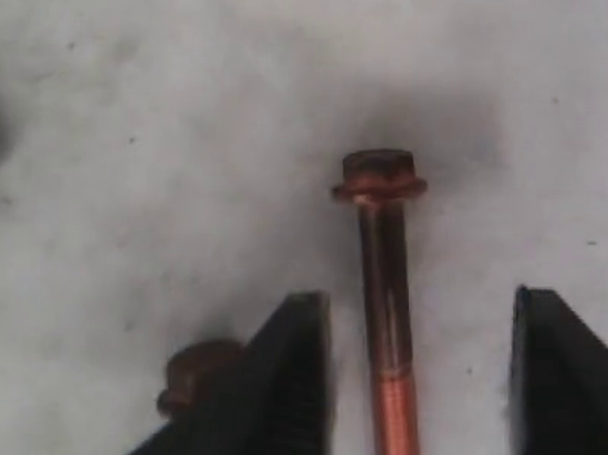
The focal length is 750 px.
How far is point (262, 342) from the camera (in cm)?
9.6
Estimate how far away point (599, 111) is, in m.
0.186
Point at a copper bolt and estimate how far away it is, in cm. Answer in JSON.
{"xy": [380, 178], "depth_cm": 15.8}
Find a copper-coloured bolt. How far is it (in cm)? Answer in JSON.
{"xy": [196, 366], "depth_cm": 15.1}
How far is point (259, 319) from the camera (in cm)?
16.5
